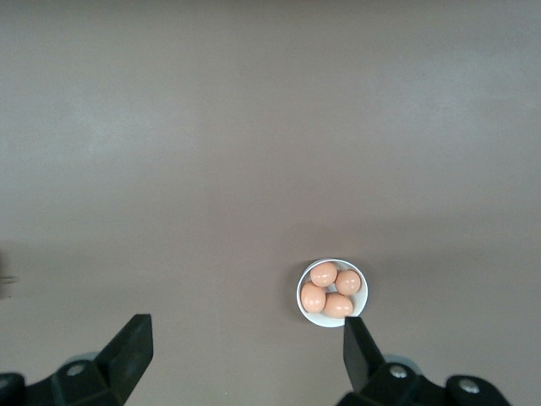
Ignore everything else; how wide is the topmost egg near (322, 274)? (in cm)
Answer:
4.4cm.
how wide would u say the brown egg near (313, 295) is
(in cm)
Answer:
3.9cm.
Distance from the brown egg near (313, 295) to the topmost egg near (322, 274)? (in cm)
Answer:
4.0cm.
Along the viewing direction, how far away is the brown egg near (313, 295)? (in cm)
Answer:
54.3cm.
